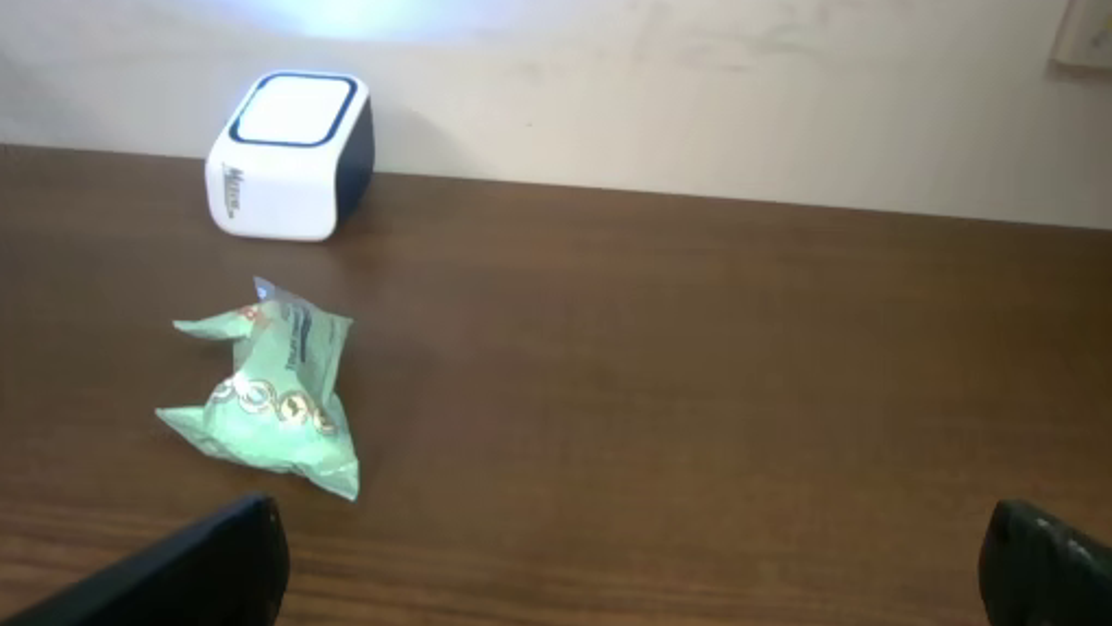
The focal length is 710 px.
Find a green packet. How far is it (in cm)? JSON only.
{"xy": [271, 417], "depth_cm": 29.8}
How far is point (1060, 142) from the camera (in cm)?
59.4
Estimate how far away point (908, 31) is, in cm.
55.5
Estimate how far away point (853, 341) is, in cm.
44.6
